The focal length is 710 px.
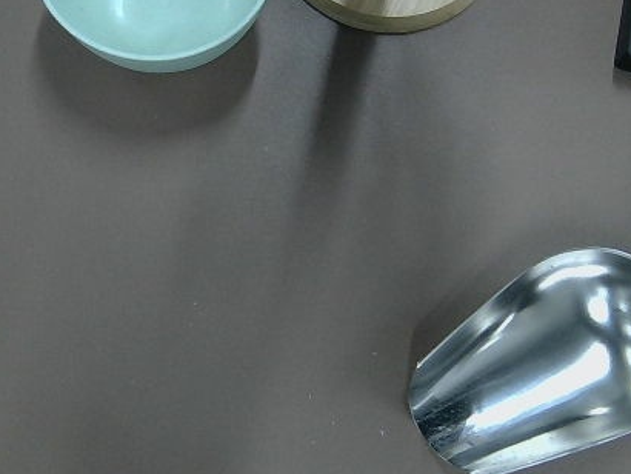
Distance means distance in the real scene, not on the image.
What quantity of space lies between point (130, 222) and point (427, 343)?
18.4 centimetres

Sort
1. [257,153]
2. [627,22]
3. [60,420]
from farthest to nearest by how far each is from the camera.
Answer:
[627,22] → [257,153] → [60,420]

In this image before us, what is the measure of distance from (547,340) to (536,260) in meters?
0.05

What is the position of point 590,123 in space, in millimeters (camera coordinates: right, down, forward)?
(169, -70, 447)

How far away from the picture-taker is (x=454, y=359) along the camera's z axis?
15.16 inches

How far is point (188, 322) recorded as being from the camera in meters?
0.40

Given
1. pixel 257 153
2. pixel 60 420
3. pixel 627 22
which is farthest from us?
pixel 627 22

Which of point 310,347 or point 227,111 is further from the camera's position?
point 227,111

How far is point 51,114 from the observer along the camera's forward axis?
0.42 m

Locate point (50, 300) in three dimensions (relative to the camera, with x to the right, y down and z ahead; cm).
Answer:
(-14.9, 3.6, 39.5)

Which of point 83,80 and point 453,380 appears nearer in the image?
point 453,380

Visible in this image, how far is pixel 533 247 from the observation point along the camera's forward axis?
0.43 m

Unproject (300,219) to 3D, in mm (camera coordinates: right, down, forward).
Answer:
(-9, -10, 418)

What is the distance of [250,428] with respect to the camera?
1.277 feet

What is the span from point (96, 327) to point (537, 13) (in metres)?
0.34

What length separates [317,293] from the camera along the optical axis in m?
0.41

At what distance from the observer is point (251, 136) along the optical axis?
42.7cm

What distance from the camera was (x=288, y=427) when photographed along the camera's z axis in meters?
0.39

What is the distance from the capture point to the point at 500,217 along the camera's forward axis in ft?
1.41

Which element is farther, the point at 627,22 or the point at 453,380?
the point at 627,22

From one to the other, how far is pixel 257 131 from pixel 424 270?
0.422 feet

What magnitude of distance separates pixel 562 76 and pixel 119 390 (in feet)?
1.07

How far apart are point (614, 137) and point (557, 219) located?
0.07 metres
